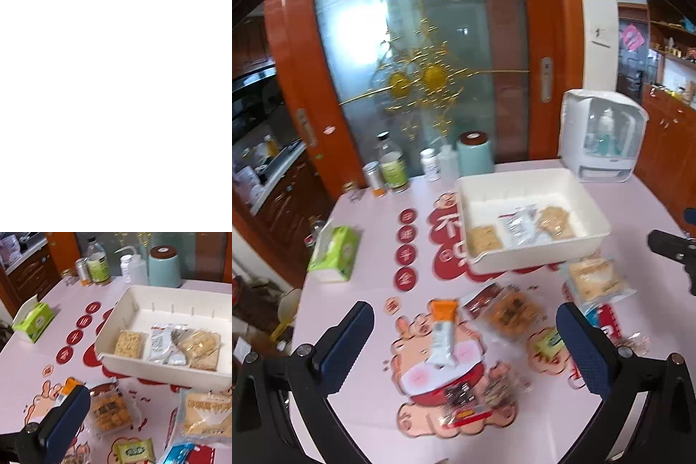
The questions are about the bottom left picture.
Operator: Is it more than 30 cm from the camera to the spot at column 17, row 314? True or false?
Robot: True
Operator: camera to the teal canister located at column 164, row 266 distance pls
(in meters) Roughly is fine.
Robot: The camera is 0.54 m from the teal canister located at column 164, row 266.
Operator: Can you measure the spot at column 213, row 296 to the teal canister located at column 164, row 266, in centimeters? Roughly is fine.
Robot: Around 19 cm.
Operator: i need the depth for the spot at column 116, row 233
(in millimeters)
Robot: It's roughly 652 mm from the lens.
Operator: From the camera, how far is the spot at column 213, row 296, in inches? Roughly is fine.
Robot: 17 in, roughly.
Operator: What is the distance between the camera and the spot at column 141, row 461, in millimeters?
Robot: Roughly 324 mm from the viewpoint.
